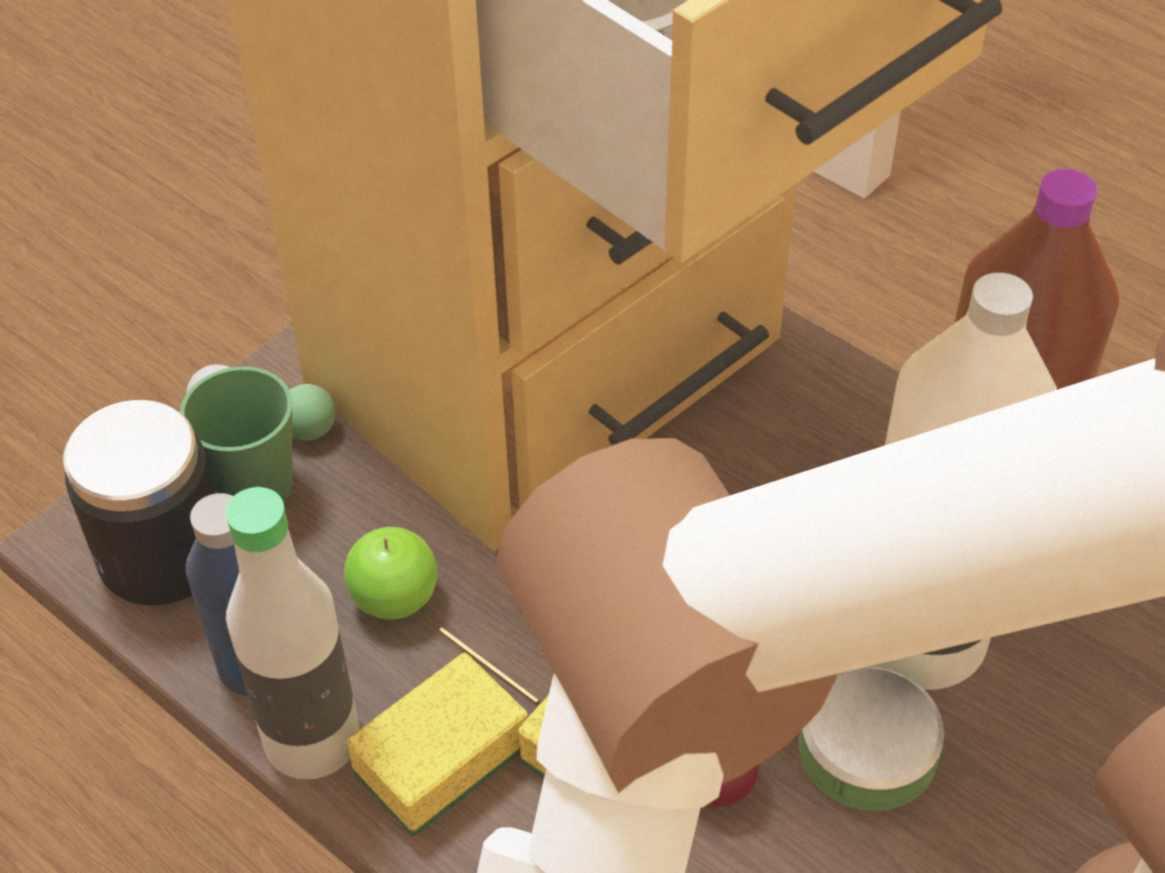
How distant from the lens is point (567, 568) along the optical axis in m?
0.723

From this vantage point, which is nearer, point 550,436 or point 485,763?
point 485,763

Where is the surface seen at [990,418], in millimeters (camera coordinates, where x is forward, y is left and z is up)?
(640, -149, 7)

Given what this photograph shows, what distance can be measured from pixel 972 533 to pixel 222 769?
1.504m

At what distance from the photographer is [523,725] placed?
1.048m

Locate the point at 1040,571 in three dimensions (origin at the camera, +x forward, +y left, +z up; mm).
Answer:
(610, -160, -47)

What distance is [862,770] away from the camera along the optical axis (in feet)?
3.379

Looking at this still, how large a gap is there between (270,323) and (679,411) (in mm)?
1304

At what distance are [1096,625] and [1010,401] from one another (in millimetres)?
283

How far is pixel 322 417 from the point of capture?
4.001 feet

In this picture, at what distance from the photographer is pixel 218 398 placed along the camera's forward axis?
3.887ft

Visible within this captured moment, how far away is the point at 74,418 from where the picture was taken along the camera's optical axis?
7.602 ft

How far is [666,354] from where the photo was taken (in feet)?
3.832

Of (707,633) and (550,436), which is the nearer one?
(707,633)

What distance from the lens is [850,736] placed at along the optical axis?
1.045 m

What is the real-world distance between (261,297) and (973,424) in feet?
6.296

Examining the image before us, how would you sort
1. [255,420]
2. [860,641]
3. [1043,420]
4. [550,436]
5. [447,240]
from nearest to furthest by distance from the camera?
[1043,420]
[860,641]
[447,240]
[550,436]
[255,420]
